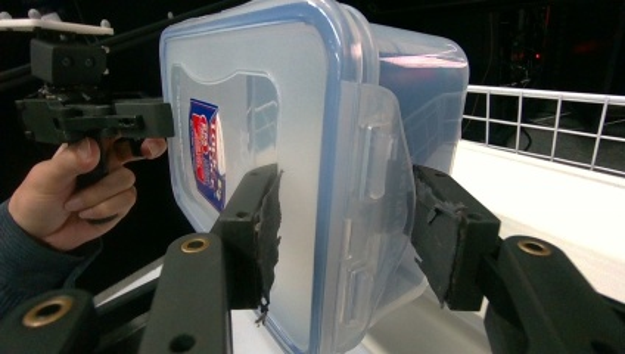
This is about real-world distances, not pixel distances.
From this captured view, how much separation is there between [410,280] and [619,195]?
18.6cm

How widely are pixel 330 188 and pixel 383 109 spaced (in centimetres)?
2.4

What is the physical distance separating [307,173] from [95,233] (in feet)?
0.91

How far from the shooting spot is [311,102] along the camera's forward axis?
86mm

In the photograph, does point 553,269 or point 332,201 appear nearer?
point 553,269

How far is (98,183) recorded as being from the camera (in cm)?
26.1

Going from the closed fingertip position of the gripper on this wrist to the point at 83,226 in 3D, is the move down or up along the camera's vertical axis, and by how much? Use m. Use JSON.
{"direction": "down", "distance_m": 0.037}

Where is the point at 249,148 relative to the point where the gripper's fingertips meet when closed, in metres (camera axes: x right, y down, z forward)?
(-0.036, -0.019, 0.028)

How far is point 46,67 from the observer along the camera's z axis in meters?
0.23

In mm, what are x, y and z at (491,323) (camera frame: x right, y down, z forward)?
(39, 32, 69)

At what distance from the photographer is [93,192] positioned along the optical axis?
0.26 metres

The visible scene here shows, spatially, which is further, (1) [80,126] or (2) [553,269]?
(1) [80,126]

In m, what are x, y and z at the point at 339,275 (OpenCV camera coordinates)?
(0.008, 0.028, 0.090)

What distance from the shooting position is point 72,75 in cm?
24.8

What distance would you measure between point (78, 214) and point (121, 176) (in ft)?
0.15

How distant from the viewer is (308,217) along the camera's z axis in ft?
0.30

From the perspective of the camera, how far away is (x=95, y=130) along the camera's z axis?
0.725 feet

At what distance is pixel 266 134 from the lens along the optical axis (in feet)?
0.39

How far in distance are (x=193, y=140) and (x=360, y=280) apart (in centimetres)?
15.8

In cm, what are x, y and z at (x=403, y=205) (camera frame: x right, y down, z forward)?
(2.8, 0.9, 9.7)

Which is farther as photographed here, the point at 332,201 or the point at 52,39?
the point at 52,39

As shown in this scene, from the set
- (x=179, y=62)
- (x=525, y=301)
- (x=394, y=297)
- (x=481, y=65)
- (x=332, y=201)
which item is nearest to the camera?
(x=525, y=301)

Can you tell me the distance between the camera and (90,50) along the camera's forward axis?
0.827ft

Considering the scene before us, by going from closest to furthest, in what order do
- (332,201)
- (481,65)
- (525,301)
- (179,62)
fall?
(525,301), (332,201), (179,62), (481,65)

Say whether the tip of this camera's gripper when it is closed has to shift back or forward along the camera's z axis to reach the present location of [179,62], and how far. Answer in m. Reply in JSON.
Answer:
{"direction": "forward", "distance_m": 0.096}

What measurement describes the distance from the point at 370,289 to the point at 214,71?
0.435 ft

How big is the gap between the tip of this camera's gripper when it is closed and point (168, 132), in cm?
15.4
